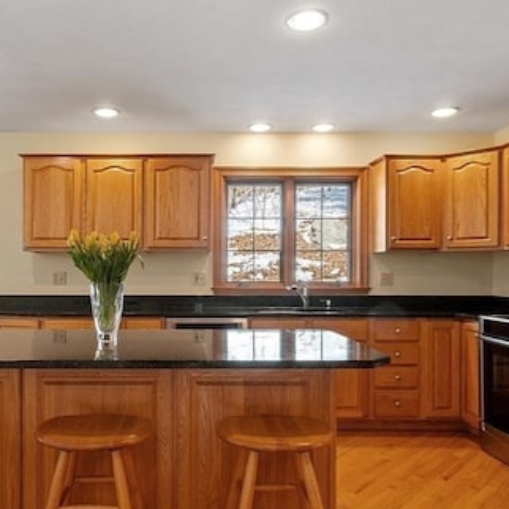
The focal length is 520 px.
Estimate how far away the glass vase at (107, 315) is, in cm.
235.5
